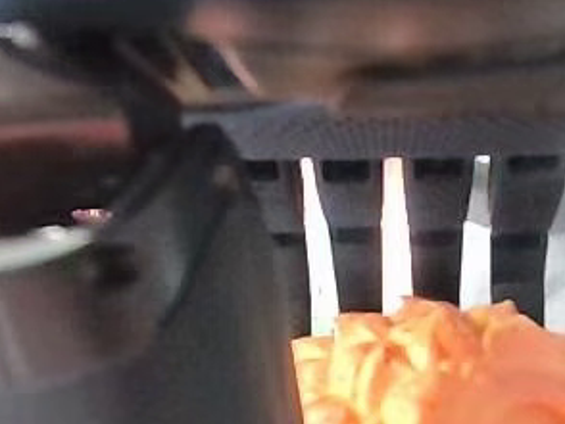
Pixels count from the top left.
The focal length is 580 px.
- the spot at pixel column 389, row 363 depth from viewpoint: 10.0cm
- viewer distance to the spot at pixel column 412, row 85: 6.2cm
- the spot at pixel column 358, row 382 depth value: 9.9cm
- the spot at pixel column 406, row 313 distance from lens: 11.2cm
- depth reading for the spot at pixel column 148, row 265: 5.4cm
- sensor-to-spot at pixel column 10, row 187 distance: 6.1cm
